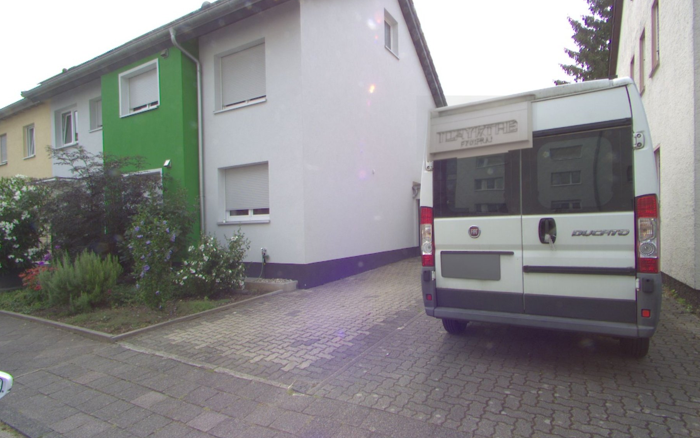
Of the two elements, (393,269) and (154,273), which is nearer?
(154,273)

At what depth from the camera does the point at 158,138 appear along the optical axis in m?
9.71

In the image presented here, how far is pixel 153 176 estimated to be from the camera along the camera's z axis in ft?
31.3

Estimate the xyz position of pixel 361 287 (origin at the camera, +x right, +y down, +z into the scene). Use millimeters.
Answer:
(228, 1421, 8084)

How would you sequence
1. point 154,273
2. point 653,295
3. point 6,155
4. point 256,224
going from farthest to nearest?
1. point 6,155
2. point 256,224
3. point 154,273
4. point 653,295

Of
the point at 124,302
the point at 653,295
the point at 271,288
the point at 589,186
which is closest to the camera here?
the point at 653,295

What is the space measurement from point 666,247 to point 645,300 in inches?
17.0

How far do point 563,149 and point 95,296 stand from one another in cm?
712

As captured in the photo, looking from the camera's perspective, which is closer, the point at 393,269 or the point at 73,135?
the point at 393,269

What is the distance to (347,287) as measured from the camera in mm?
8262

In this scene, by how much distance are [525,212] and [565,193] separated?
0.35 meters

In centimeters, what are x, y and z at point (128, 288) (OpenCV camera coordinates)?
(-433, 132, 736)

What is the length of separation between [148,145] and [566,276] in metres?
10.0

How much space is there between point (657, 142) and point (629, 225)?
0.65 meters

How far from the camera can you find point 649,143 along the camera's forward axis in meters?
3.06

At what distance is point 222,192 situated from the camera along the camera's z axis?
948cm

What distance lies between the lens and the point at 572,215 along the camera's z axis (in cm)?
329

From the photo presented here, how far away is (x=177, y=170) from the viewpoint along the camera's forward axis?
9.33 metres

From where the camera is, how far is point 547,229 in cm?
338

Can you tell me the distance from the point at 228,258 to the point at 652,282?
635 cm

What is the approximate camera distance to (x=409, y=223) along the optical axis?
13160 mm

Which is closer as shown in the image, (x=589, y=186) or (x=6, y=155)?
(x=589, y=186)

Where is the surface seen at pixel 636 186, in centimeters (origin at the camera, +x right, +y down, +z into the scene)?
(224, -24, 300)
